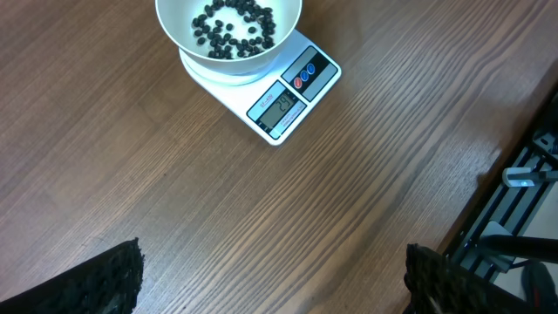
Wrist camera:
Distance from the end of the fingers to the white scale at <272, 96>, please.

Approx. 312 millimeters

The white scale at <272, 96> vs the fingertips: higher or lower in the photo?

Higher

